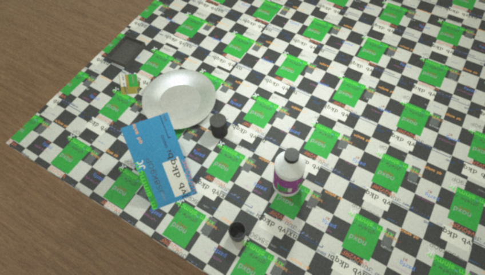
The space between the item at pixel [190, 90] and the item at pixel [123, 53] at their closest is 106 mm.
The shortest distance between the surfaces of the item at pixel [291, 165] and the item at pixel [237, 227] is 113 mm.
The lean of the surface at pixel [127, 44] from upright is 89°.
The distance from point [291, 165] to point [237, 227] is 191 mm.
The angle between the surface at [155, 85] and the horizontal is 19°.
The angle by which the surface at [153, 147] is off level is 40°.
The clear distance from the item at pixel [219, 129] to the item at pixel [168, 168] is 85 mm.
